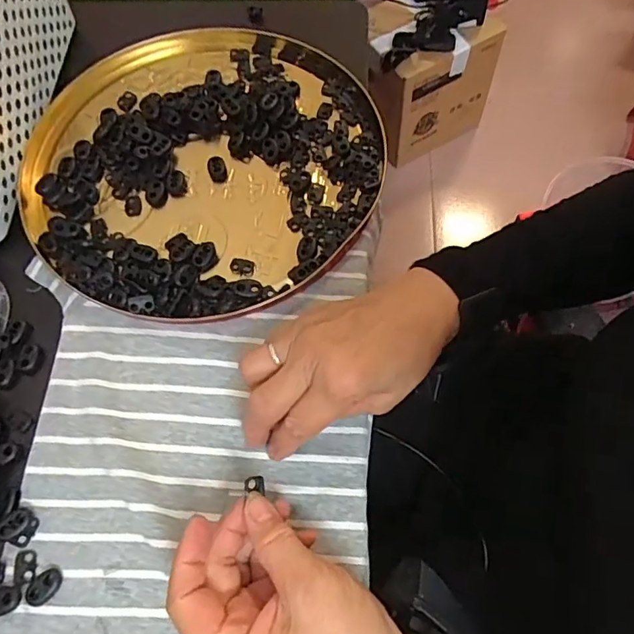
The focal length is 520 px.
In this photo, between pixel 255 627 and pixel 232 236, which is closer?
pixel 255 627

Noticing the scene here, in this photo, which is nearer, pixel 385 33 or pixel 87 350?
pixel 87 350

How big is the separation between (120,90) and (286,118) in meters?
0.160

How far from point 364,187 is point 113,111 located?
23.7 centimetres

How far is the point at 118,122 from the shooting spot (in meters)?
0.457

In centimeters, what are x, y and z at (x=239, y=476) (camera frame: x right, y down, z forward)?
(-5.0, 10.3, 34.4)

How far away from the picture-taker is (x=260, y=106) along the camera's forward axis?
450 mm

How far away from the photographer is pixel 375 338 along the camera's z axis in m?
0.301

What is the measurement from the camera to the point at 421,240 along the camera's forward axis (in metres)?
1.471

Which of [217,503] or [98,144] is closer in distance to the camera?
[217,503]

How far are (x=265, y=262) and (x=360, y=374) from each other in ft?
0.480

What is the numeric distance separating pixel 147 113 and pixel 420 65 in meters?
0.847

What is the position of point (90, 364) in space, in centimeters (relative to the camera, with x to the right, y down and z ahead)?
(-16.1, 3.4, 38.2)

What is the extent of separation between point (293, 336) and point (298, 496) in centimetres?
10.4

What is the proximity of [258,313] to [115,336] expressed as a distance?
0.106m

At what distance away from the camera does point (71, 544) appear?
335 mm

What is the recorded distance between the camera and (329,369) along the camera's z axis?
295 mm

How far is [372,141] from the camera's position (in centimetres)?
44.5

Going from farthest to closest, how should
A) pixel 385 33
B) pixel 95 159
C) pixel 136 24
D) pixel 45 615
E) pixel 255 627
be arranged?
pixel 385 33, pixel 136 24, pixel 95 159, pixel 45 615, pixel 255 627

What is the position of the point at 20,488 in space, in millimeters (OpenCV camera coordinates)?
(-191, 110, 347)

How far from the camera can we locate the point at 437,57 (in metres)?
1.127

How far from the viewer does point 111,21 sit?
54.9 centimetres

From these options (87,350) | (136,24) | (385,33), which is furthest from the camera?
(385,33)
